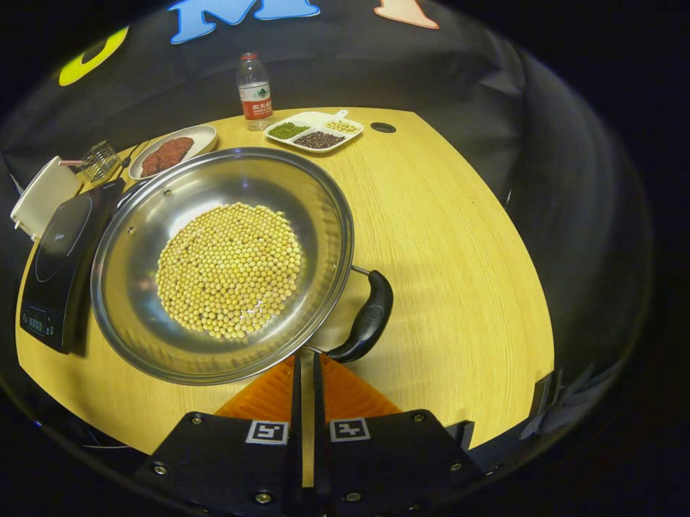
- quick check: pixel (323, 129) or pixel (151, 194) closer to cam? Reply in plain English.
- Looks like pixel (151, 194).
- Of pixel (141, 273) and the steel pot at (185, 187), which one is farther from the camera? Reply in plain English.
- The steel pot at (185, 187) is further.
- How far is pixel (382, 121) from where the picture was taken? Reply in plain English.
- The depth is 44.0 cm.
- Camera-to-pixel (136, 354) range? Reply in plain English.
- Close to 10.6 cm.
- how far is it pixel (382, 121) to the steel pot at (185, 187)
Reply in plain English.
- Somewhere around 44.6 cm.
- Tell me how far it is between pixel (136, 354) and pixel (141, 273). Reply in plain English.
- I'd say 11.5 cm.
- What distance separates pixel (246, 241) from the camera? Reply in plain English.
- It's about 21.9 cm away.
